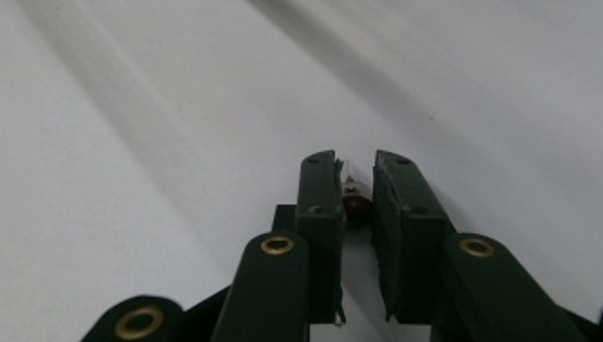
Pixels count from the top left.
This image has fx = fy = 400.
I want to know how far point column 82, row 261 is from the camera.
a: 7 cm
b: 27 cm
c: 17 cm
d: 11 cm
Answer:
d
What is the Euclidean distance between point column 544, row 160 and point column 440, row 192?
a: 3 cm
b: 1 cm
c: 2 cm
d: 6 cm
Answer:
a
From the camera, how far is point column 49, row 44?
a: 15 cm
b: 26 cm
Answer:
a
